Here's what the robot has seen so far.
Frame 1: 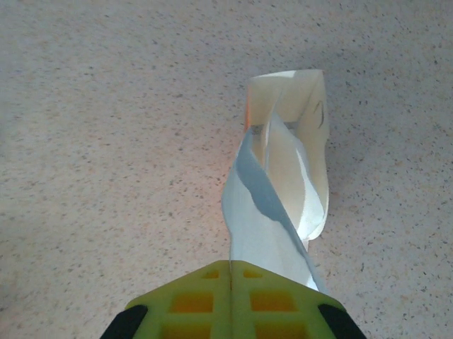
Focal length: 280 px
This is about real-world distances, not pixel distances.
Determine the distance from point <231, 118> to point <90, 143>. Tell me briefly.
152 millimeters or so.
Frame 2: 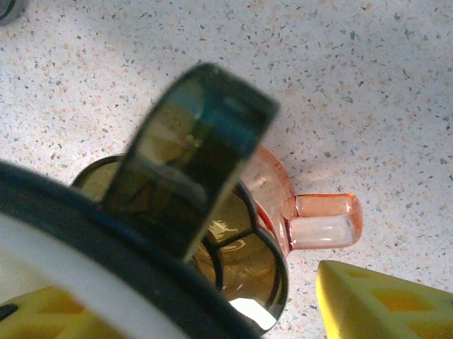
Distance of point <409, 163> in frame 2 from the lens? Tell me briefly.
Roughly 176 millimeters.
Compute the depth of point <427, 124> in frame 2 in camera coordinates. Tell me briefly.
That's 171 millimeters.
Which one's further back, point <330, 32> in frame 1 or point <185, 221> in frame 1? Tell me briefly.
Point <330, 32> in frame 1 sits farther back.
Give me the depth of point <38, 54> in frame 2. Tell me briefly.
195 millimeters.
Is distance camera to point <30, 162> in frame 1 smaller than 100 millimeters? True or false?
False.
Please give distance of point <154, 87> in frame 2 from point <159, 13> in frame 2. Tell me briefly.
About 47 millimeters, straight-line.
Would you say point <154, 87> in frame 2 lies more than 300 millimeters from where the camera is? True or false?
False.
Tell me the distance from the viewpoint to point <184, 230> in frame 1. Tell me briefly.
Around 273 millimeters.
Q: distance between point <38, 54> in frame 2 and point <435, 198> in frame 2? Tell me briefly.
Best guess: 288 millimeters.
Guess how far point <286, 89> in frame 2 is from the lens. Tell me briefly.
About 178 millimeters.
